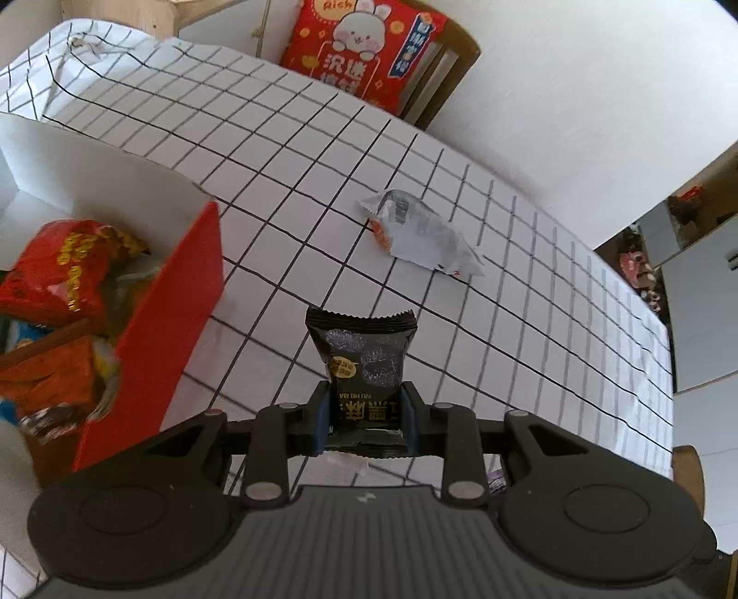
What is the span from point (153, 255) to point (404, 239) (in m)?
0.21

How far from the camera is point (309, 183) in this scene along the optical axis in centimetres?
31.7

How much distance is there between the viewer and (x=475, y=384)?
0.965ft

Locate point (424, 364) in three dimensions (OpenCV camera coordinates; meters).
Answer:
(0.049, 0.048, 0.285)

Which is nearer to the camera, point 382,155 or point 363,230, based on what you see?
point 363,230

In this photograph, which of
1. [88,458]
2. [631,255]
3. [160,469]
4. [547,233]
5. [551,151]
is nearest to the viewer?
[160,469]

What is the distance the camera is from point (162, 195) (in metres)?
0.17

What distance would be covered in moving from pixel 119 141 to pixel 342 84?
2.231 feet

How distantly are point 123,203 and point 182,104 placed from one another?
20.9 cm

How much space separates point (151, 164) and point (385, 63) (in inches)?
31.76

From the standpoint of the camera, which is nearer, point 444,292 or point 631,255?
point 444,292

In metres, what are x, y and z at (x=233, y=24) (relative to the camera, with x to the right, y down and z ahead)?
(-0.257, -0.548, 0.462)

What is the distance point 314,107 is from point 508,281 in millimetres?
305

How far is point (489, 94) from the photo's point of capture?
836 mm

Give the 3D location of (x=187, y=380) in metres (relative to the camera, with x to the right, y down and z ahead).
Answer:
(-0.127, 0.052, 0.219)

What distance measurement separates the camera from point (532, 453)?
6.7cm

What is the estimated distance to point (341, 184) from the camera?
0.33 metres

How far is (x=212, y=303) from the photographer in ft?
0.77

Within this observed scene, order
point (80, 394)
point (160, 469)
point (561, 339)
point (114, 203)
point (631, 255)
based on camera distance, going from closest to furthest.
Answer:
point (160, 469) < point (80, 394) < point (114, 203) < point (561, 339) < point (631, 255)

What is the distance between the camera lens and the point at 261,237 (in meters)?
0.28

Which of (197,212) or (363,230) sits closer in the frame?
(197,212)

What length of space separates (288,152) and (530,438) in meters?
0.34

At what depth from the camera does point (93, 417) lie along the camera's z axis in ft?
0.34
